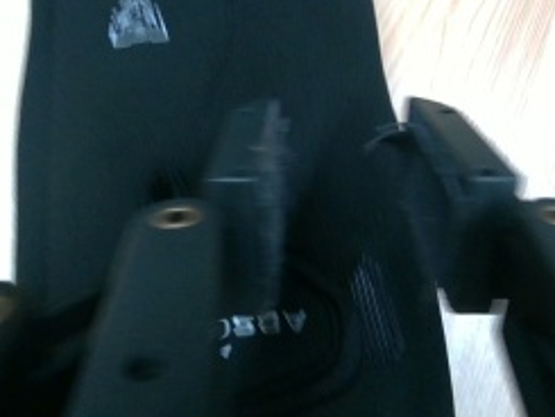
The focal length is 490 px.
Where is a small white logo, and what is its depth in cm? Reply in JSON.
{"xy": [137, 28], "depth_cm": 15.4}
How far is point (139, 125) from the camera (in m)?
0.138
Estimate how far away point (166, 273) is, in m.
0.063
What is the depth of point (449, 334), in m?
0.130
